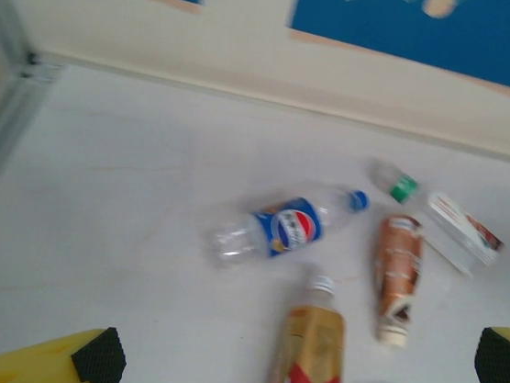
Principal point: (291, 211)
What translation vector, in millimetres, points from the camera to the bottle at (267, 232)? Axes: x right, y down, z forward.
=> (-28, 25, 426)
